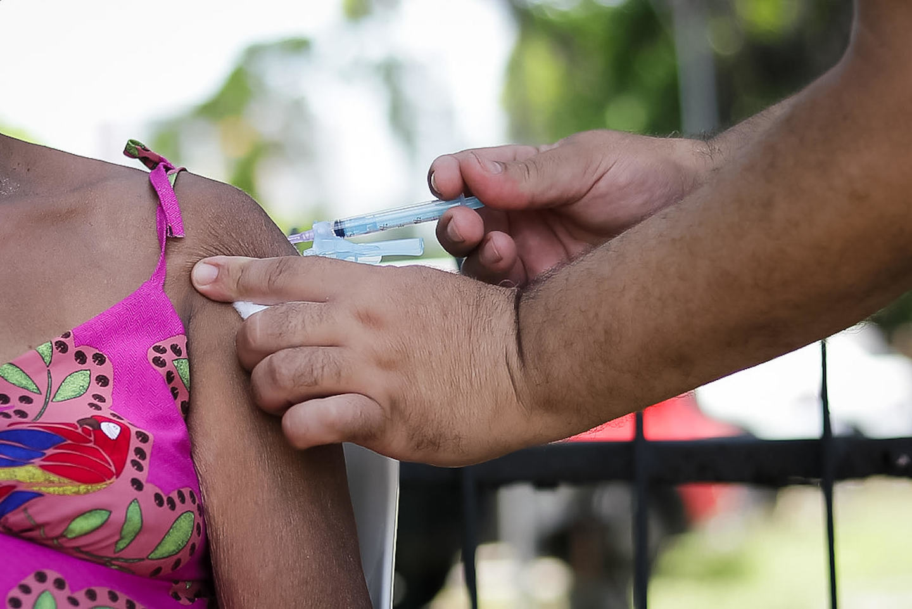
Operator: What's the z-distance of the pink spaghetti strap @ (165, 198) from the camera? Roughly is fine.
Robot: 0.56 metres.
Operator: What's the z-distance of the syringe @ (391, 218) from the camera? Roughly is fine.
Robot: 0.61 metres.
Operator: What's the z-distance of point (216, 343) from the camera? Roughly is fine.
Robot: 0.53 metres.
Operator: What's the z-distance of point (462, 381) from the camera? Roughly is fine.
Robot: 0.50 metres.
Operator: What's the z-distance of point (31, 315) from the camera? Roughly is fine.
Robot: 0.52 metres.
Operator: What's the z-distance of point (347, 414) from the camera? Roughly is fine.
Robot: 0.48 metres.
